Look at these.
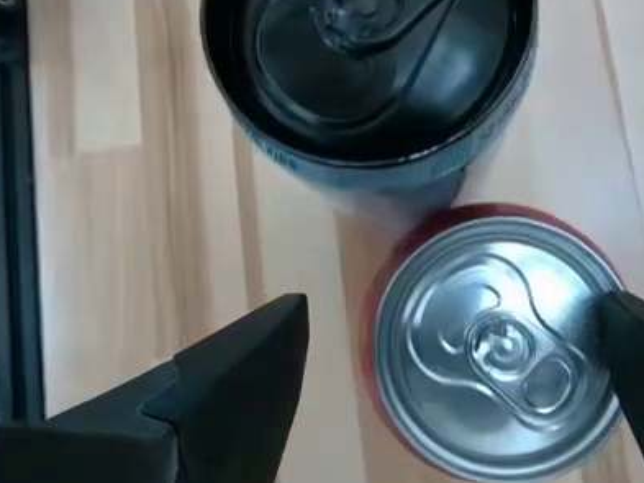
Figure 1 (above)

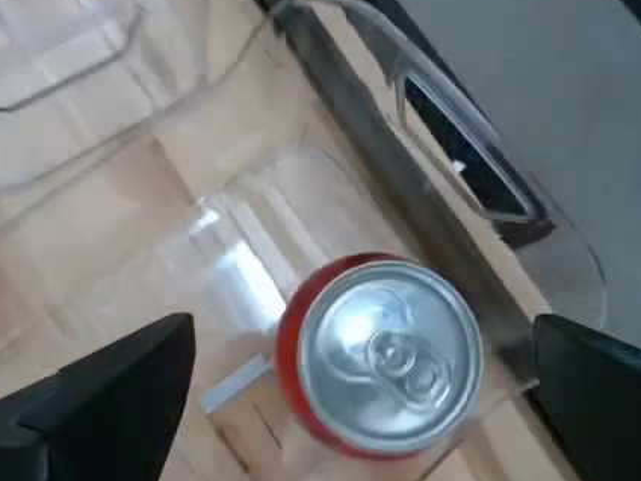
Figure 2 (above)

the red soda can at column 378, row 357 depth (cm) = 13.7
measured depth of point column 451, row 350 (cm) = 14.0
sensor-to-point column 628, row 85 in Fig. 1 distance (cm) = 21.1
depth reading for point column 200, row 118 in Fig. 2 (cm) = 28.2
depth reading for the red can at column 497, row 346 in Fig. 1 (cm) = 10.4
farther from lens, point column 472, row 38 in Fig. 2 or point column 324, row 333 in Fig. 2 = point column 472, row 38 in Fig. 2
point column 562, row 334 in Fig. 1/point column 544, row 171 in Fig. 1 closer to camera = point column 562, row 334 in Fig. 1
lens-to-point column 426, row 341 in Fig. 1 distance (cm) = 10.7
